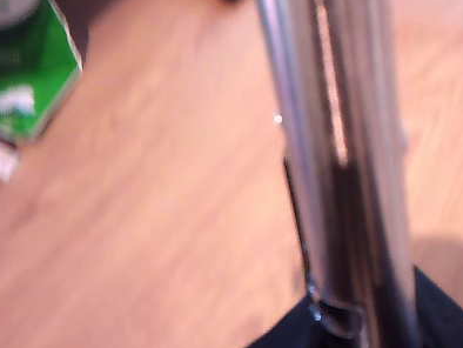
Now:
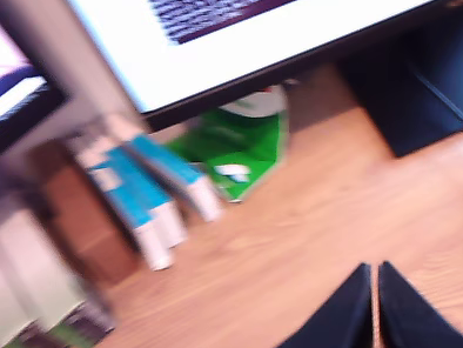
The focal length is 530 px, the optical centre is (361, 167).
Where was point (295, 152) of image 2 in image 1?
[97, 47]
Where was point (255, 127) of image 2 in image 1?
[28, 35]
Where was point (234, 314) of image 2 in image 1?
[73, 283]
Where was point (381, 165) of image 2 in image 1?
[216, 17]
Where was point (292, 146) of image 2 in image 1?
[89, 42]
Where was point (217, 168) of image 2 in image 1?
out of view
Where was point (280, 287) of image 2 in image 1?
[125, 223]
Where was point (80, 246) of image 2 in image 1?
out of view
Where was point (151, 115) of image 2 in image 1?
out of view
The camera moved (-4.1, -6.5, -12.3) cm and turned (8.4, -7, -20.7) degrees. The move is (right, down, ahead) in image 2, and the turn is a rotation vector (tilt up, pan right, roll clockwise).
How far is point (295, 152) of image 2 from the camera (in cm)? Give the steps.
Same point in image 1: (97, 47)
Lens distortion: small
Corrected for the turn = (97, 47) rotated by (-8.4, 7, 20.7) degrees = (220, 61)
Parallax in y = 61 - 152 = -91 px
Pixels from centre = 61 - 167 = -106 px
Depth = (focal length * move down - pixels from centre * move ahead) / parallax = (530 * (-6.5) - (-106) * (-12.3)) / (-91) = (-3445 - 1303.8) / (-91) = -4748.8 / (-91) = 52.2 cm
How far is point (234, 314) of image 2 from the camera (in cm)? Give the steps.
Same point in image 1: (73, 283)
Lens distortion: small
Corrected for the turn = (73, 283) rotated by (-8.4, 7, 20.7) degrees = (110, 260)
Parallax in x = 110 - 234 = -124 px
Pixels from centre = 110 - 361 = -251 px
Depth = (focal length * move right - pixels from centre * move ahead) / parallax = (530 * (-4.1) - (-251) * (-12.3)) / (-124) = (-2173 - 3087.3) / (-124) = -5260.3 / (-124) = 42.4 cm
